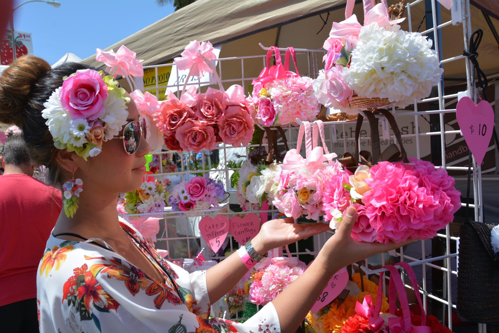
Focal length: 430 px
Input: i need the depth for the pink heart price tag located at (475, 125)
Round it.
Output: ~81 cm
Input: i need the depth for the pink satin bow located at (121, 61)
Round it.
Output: ~111 cm
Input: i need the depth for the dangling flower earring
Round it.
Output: ~78 cm
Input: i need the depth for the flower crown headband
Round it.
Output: ~74 cm
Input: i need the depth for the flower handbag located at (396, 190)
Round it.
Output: ~70 cm
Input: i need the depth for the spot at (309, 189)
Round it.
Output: ~86 cm
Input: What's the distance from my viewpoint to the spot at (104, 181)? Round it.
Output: ~79 cm
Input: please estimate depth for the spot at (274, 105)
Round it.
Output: ~103 cm
